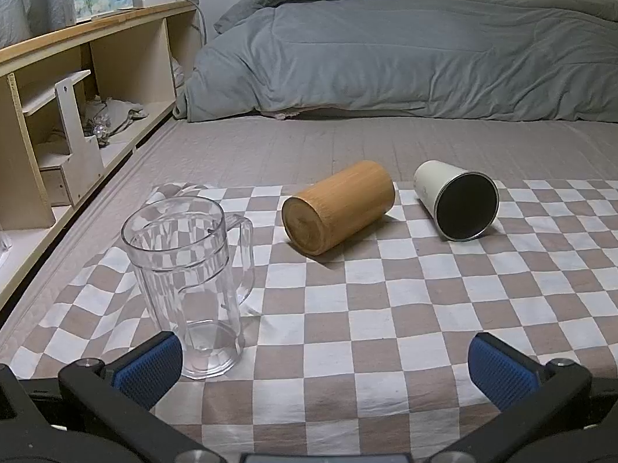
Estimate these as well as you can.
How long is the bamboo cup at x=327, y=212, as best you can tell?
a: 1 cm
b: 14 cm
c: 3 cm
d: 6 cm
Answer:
b
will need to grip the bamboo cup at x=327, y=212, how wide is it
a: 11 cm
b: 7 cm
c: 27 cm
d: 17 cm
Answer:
b
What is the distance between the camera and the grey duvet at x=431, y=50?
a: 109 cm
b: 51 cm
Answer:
a
